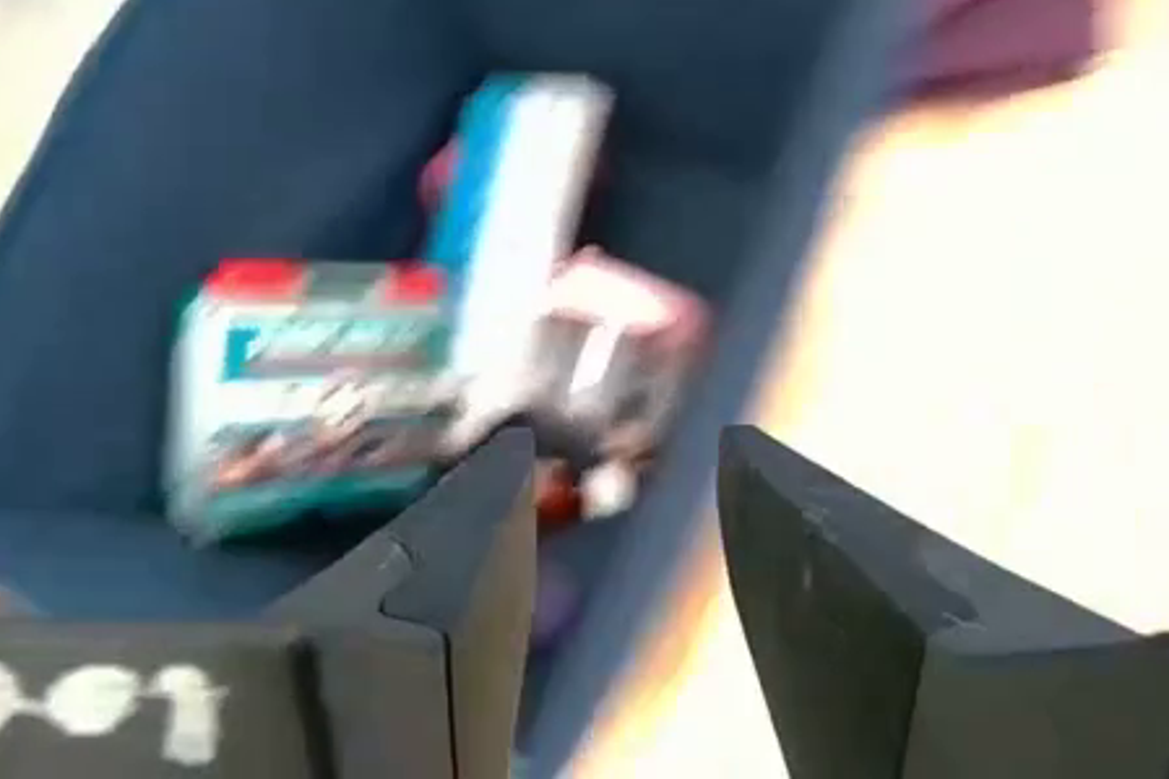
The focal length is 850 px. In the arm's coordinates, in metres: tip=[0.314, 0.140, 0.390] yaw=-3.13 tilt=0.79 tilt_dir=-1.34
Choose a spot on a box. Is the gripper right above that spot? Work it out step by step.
Box: pixel (305, 394)
Where the gripper would land: (733, 638)
Offset right in the image ≈ -0.192 m
Offset up in the image ≈ 0.105 m
Image right, in the arm's axes = (cos(yaw), sin(yaw)) = (cos(-3.13), sin(-3.13)) = (-1.000, -0.012)
Image up, in the arm's axes = (-sin(yaw), cos(yaw)) = (0.012, -1.000)
Move = offset right × image right + offset up × image up = -0.192 × (-1.000, -0.012) + 0.105 × (0.012, -1.000) = (0.193, -0.103) m
Target = tip + move = (0.314, 0.140) + (0.193, -0.103) = (0.507, 0.037) m
Distance to move = √(0.193² + (-0.103)²) = 0.219 m
Lined up (within 0.02 m)? 0.219 ≥ 0.02, so no
